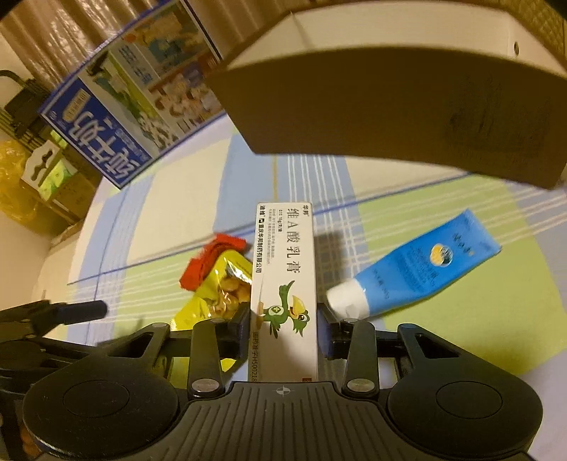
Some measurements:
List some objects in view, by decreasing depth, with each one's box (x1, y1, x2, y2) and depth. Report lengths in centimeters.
- blue milk carton box: [40, 0, 224, 188]; 31.0 cm
- yellow plastic bag: [170, 250, 252, 371]; 20.9 cm
- blue tube: [327, 209, 501, 318]; 16.7 cm
- small cardboard box: [248, 202, 318, 382]; 12.3 cm

